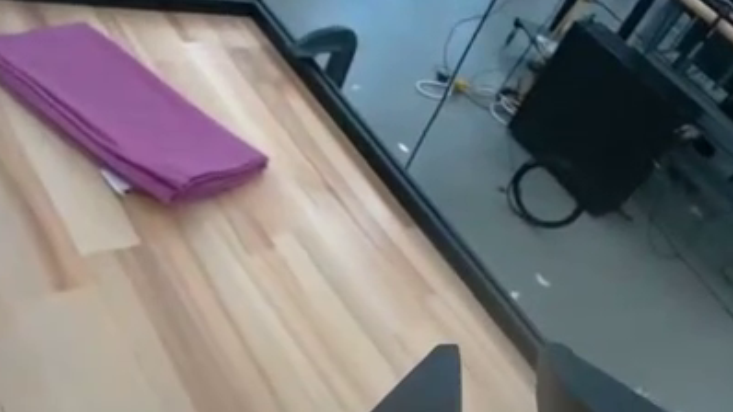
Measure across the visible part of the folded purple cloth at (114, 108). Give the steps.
Physical size ≈ 22.8 cm
Opposite edges: (14, 33), (224, 191)
Apparent size = sqrt((224 - 14)^2 + (191 - 33)^2) = 263 px
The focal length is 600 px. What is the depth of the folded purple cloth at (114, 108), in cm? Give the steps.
Depth = focal length * physical size / apparent size = 600 * 22.8 / 263 = 52.0 cm
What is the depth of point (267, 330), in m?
0.442
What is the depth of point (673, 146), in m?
2.409
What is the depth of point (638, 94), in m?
2.268
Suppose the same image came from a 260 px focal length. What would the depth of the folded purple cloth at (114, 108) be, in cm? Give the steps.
Depth = focal length * physical size / apparent size = 260 * 22.8 / 263 = 22.5 cm
